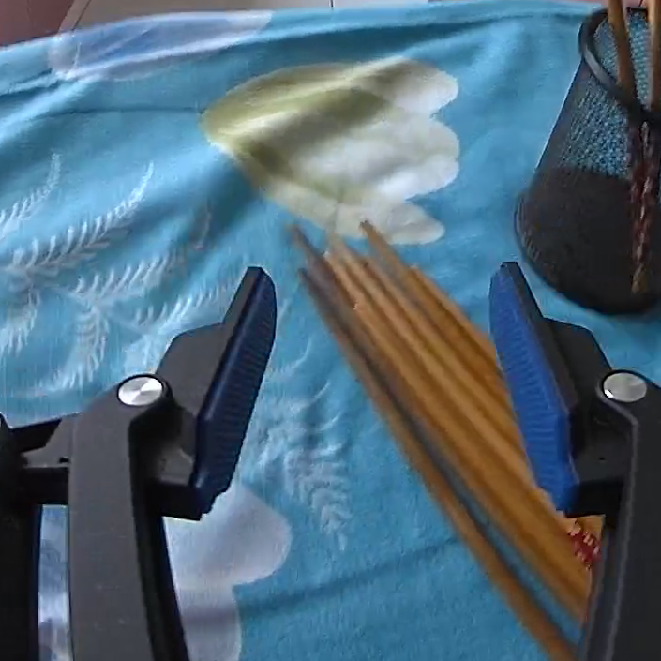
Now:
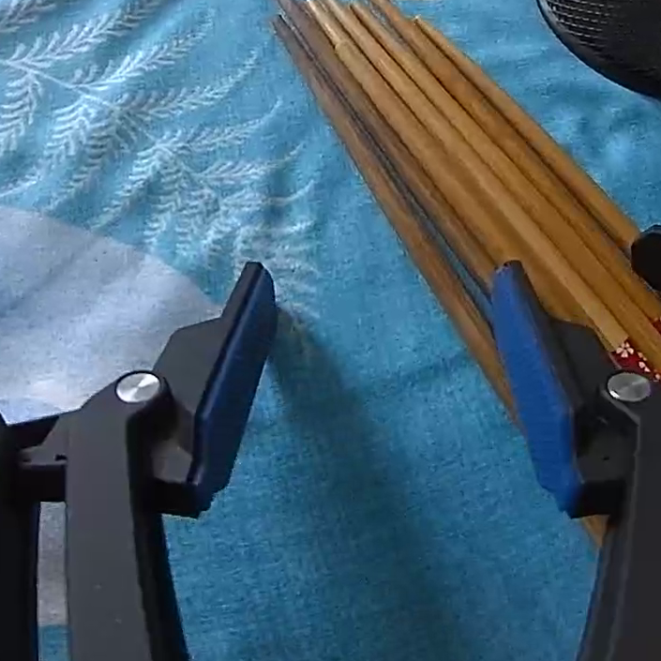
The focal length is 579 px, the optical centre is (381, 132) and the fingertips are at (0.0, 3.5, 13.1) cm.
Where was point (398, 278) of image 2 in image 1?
[407, 486]
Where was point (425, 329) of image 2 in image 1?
[427, 522]
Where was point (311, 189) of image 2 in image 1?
[339, 419]
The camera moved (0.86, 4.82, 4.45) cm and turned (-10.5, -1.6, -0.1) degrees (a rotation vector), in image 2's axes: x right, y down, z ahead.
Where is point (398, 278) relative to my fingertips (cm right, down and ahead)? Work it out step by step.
In image 1: (407, 486)
Lens distortion: too large to triangulate
Depth by eye ≈ 13.4 cm
Right of the camera = (x − centre x) × depth / focal length = (398 − 381) × 13.4 / 579 = 0.4 cm
Down from the camera = (y − centre y) × depth / focal length = (278 − 132) × 13.4 / 579 = 3.4 cm
From the fingertips = (right, down, depth) − fingertips = (0.4, 3.4, 13.4) − (0.0, 3.5, 13.1) = (0.4, -0.1, 0.3) cm
Would closing now pinch that exact spot? yes
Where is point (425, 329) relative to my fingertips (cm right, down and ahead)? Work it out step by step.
In image 1: (427, 522)
Lens distortion: too large to triangulate
Depth by eye ≈ 12.7 cm
Right of the camera ≈ 1.0 cm
Down from the camera ≈ 4.5 cm
From the fingertips = (right, down, depth) − fingertips = (1.0, 4.5, 12.7) − (0.0, 3.5, 13.1) = (1.0, 1.0, -0.4) cm
Would closing now pinch that exact spot? yes
